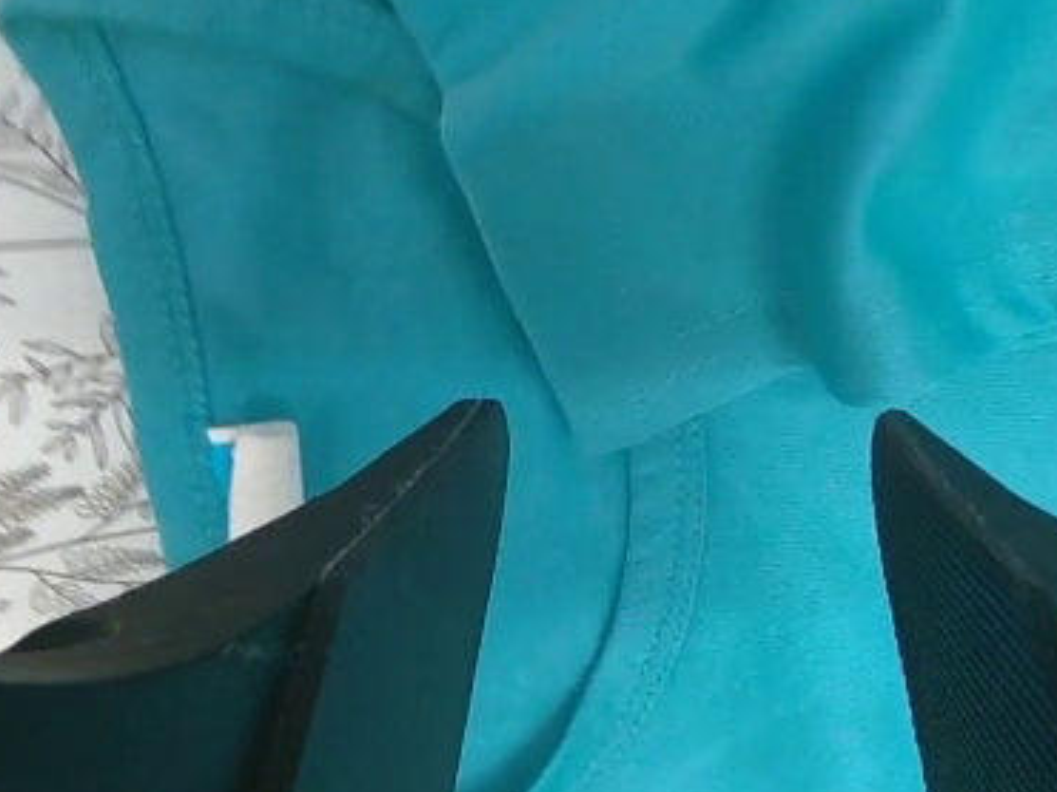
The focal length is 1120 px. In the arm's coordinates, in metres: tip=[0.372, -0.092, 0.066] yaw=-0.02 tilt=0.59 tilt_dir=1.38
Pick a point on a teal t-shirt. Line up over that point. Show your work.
Teal t-shirt: pixel (702, 32)
Going straight down, the gripper lands at: (656, 336)
Gap right in the image ~ 0.006 m
Gap up in the image ~ 0.050 m
Image right, in the arm's axes = (cos(yaw), sin(yaw)) = (cos(-0.02), sin(-0.02)) = (1.000, -0.020)
Image up, in the arm's axes = (-sin(yaw), cos(yaw)) = (0.020, 1.000)
Move = gap right * image right + gap up * image up = 0.006 * (1.000, -0.020) + 0.050 * (0.020, 1.000) = (0.007, 0.050) m
New position = tip + move = (0.372, -0.092) + (0.007, 0.050) = (0.379, -0.042) m
Length of the move = sqrt(0.007**2 + 0.050**2) = 0.050 m
Already lined up (within 0.02 m)? 0.050 >= 0.02, so no
